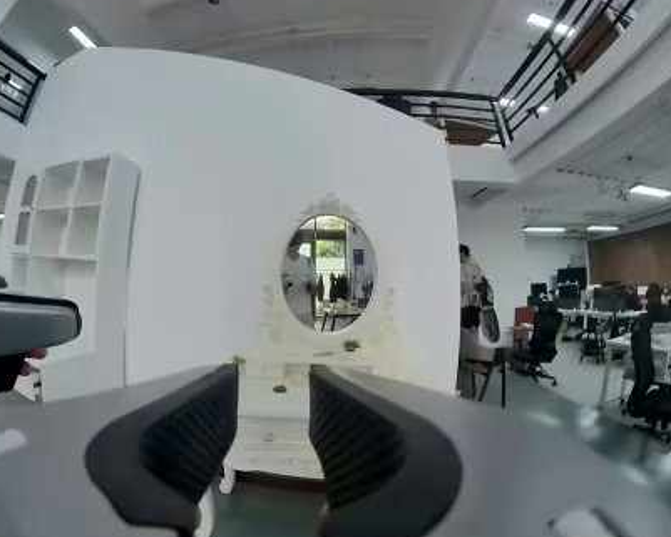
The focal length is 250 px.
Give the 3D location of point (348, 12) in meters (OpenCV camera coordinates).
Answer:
(0.538, -4.535, 3.329)

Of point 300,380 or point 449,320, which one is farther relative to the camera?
point 449,320

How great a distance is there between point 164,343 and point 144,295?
1.068ft

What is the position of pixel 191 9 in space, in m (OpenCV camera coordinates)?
(-2.323, -4.748, 2.686)

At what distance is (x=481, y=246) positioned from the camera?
403.0cm

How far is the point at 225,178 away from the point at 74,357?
1.283 m

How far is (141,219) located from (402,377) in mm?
1717

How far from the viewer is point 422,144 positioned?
1333 mm

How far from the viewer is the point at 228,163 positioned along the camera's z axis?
126.6cm

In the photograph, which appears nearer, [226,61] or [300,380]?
[300,380]

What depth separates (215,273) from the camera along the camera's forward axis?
126.4 cm

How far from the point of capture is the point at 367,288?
4.167ft

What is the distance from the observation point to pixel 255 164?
1262 mm

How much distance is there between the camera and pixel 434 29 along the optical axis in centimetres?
348.6

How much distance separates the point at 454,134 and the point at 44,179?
4655mm

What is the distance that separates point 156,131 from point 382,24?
15.813 ft

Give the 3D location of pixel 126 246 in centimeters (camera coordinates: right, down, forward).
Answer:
(-128.8, -10.9, 122.6)

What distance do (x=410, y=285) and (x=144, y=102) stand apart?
86.10 inches

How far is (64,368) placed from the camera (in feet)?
2.469

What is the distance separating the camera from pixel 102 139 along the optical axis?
49.77 inches
